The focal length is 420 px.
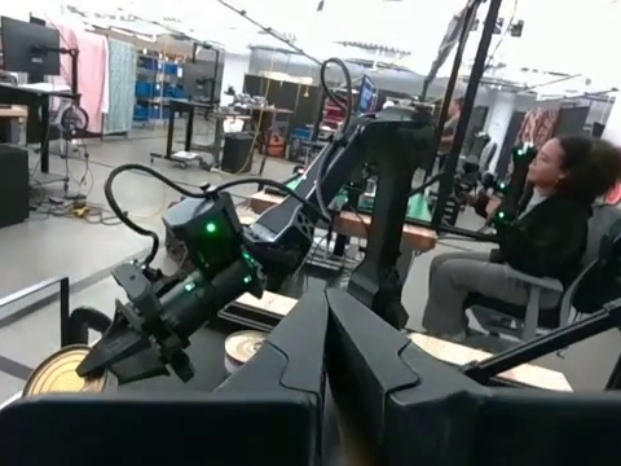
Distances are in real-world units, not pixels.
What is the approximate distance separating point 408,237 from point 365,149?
1272 millimetres

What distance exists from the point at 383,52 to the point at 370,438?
453.7 centimetres

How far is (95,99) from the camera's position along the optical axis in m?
4.313

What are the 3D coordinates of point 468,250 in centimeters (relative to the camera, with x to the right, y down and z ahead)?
(81.6, 9.1, 221.2)

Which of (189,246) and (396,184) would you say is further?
(396,184)

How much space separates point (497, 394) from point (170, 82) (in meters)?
5.317

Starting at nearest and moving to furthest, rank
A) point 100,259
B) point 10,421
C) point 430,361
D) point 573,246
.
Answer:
point 10,421
point 430,361
point 573,246
point 100,259

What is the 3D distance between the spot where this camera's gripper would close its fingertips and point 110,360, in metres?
0.367

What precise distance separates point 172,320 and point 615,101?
4615 millimetres

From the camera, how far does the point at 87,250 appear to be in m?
3.023

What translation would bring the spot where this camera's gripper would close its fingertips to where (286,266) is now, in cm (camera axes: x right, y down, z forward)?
(-3.3, 1.9, 38.2)

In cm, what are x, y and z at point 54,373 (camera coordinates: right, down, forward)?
(-26.8, 14.7, 42.1)

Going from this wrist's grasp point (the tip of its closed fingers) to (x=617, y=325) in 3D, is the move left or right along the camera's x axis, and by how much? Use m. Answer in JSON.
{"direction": "right", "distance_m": 0.427}

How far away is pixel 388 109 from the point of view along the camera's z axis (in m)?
0.574

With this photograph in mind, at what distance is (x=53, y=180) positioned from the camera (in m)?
3.830

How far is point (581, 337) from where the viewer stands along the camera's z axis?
62.0cm

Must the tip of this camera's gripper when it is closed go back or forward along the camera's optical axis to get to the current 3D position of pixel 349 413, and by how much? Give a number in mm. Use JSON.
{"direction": "back", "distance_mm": 32}

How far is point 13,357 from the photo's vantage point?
6.025ft

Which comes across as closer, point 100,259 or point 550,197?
point 550,197

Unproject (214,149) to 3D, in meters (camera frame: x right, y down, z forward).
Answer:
(-1.106, -0.951, 4.742)

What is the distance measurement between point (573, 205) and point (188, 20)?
426.5 cm

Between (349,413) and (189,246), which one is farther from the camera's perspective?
(189,246)

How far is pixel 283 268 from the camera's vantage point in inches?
19.41

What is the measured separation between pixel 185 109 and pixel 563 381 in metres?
4.645

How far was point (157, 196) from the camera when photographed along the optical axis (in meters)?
4.318

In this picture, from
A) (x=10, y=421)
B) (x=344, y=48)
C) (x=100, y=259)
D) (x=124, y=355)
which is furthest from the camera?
(x=344, y=48)

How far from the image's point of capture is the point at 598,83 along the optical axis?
3827 mm
